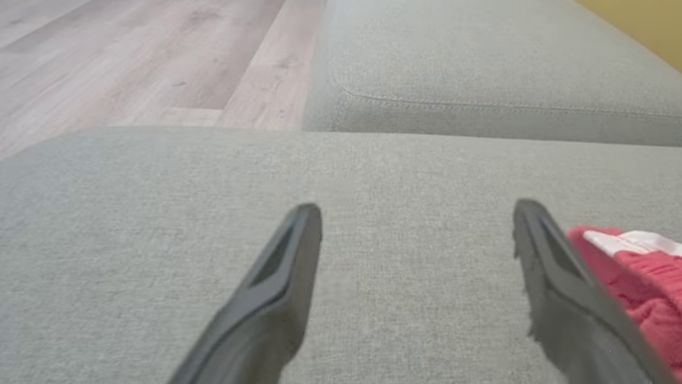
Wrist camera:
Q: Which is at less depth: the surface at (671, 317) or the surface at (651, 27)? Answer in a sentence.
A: Of the surface at (651, 27) and the surface at (671, 317), the one nearer the lens is the surface at (671, 317).
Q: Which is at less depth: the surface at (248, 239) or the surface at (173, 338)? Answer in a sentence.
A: Of the surface at (173, 338) and the surface at (248, 239), the one nearer the lens is the surface at (173, 338).
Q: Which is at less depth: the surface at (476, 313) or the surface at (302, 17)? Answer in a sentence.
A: Of the surface at (302, 17) and the surface at (476, 313), the one nearer the lens is the surface at (476, 313).
